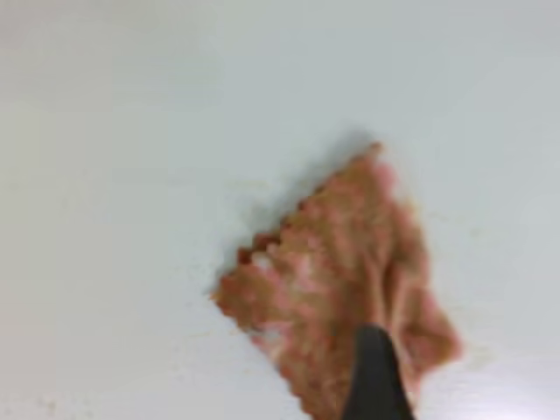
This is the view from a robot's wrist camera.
The surface at column 150, row 317 lies at roughly 24.0cm from the camera.
The surface at column 460, row 191 lies at roughly 24.7cm from the camera.
The surface at column 69, row 250 lies at roughly 23.3cm from the camera.
The surface at column 339, row 63 lies at roughly 23.4cm from the camera.
The surface at column 25, row 195 lies at roughly 23.0cm from the camera.
The surface at column 244, row 258 lies at roughly 24.3cm from the camera.
